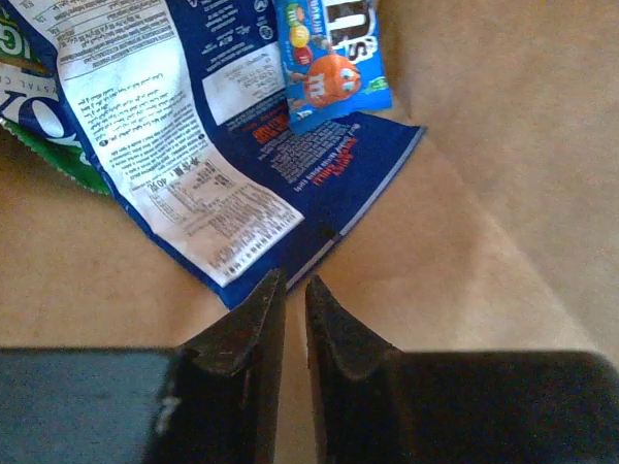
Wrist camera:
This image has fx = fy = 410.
Work out how far the green-edged packet @ (54, 153) is from the camera's viewpoint. approx. 17.1 cm
Is point (177, 166) at a shallower depth than point (185, 333)? (Y/N) N
For this image, determine the depth of the dark blue packet @ (332, 168). approx. 21.8 cm
How far is the small bright-blue sweet packet @ (327, 66) to the dark blue packet @ (332, 168)? approx. 5.7 cm
What depth would a depth sensor at the camera report for point (28, 90)? approx. 16.0 cm
Give me the range from the camera to the small bright-blue sweet packet @ (327, 66). approx. 22.1 cm
How far is point (127, 226) from where the picture was taken? approx. 18.6 cm
What depth does the camera see point (145, 2) at? approx. 17.5 cm
